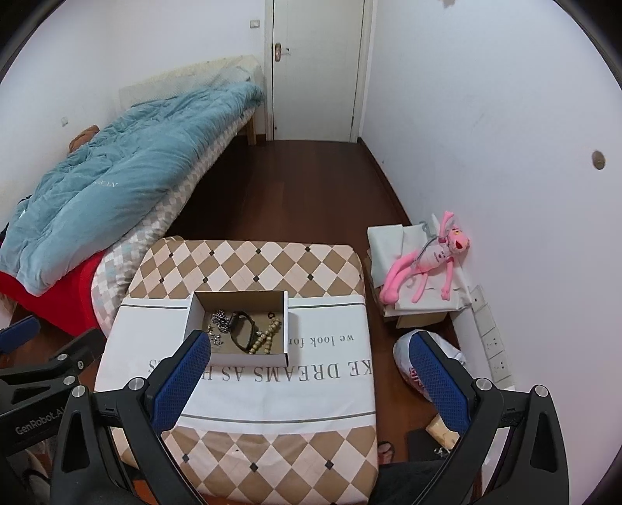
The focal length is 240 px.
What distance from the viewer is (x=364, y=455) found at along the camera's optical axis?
295 mm

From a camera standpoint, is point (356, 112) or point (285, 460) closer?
point (285, 460)

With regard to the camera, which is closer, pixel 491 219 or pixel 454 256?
pixel 491 219

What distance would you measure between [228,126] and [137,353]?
135.2 cm

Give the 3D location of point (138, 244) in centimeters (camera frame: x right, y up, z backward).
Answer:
(-51.0, 6.0, -58.2)

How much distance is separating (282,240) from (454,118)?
3.431ft

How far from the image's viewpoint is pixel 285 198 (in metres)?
1.52

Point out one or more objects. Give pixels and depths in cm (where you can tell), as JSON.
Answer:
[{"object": "shut door", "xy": [318, 66], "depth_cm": 163.6}, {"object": "small open cardboard box", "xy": [194, 314], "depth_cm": 40.5}, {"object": "silver chain", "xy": [219, 320]}, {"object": "cloth-covered table", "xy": [330, 272], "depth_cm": 55.1}, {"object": "black band", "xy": [240, 330]}, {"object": "pink plush toy", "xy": [431, 260], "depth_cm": 83.8}]

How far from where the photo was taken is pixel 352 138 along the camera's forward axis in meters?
2.24

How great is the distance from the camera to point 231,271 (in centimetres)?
53.9

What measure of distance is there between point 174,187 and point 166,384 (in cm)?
90.9

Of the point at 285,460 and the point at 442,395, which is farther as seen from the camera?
the point at 285,460

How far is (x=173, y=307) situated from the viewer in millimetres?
465

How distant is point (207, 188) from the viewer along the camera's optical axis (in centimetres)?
159.4

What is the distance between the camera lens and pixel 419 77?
0.90 metres

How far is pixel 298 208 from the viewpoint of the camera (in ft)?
4.78

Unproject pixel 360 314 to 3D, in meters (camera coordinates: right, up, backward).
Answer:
(0.106, -0.105, -0.480)

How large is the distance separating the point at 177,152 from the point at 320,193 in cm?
102.7
